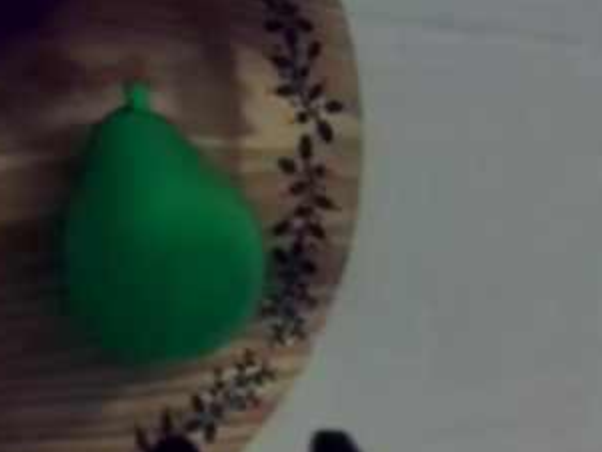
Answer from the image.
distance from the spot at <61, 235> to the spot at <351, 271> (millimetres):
116
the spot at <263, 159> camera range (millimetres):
279
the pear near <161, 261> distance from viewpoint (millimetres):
217
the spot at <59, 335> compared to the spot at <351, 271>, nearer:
spot at <59, 335>
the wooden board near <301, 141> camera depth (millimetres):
283
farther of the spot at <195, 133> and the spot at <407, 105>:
spot at <407, 105>
